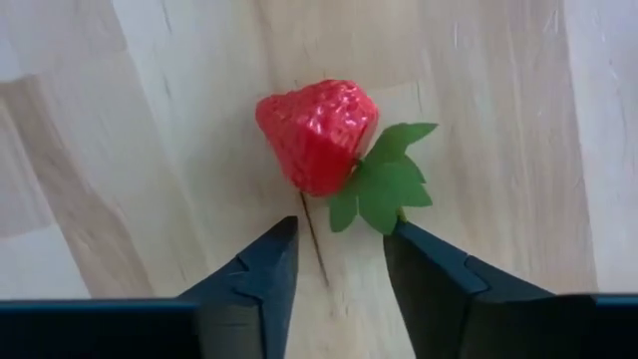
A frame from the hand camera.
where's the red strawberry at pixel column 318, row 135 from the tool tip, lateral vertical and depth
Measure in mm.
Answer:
Left by 10 mm, up by 37 mm, back by 13 mm
